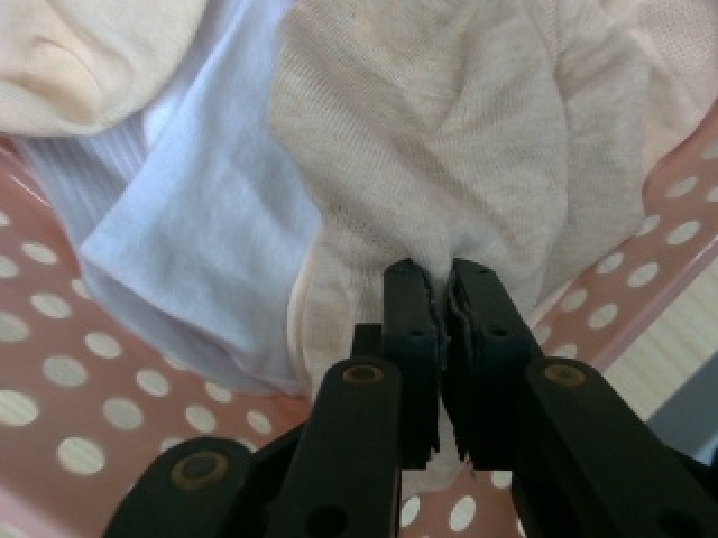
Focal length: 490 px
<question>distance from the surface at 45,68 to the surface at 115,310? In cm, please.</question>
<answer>about 6.3 cm</answer>
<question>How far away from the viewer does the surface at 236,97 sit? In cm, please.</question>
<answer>about 12.5 cm</answer>
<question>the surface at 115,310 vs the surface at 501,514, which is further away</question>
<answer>the surface at 115,310</answer>
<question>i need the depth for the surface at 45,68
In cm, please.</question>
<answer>about 12.7 cm</answer>
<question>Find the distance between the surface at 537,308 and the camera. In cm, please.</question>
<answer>about 14.6 cm</answer>
